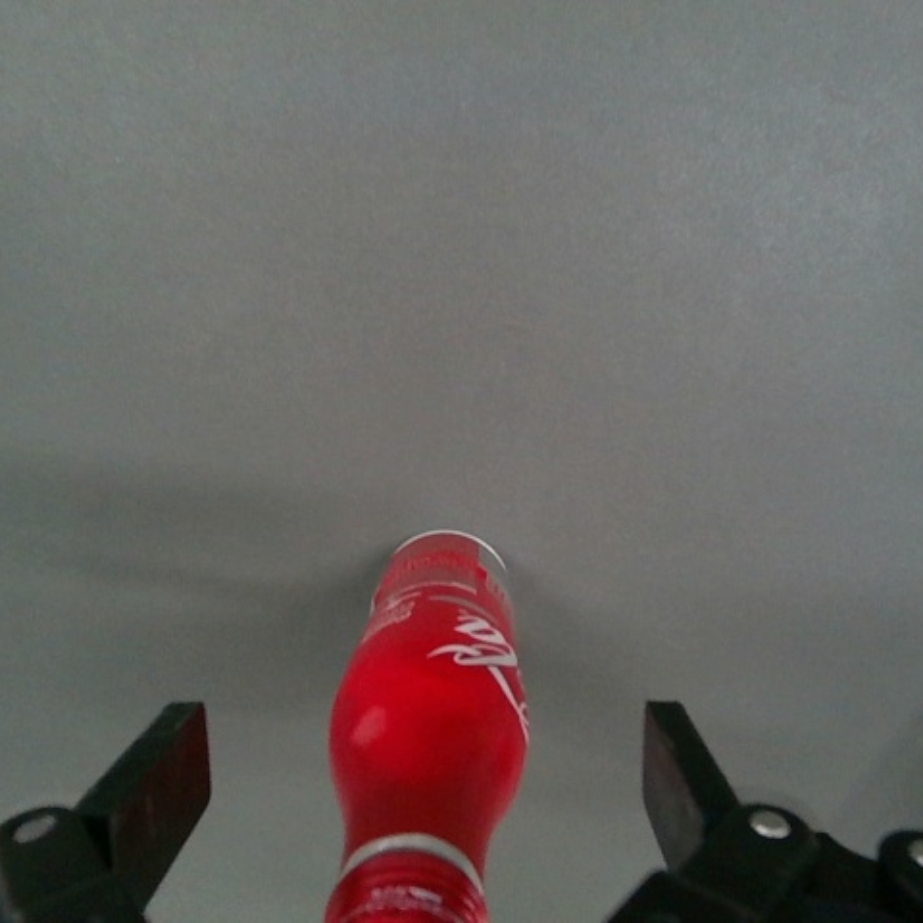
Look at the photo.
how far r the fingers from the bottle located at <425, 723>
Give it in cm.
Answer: 1.8
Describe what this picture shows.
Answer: A red bottle with white lettering stands on a plain grey surface between the two black jaws of a gripper.
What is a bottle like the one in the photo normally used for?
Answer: It is used to hold a drink.
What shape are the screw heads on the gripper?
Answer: Round
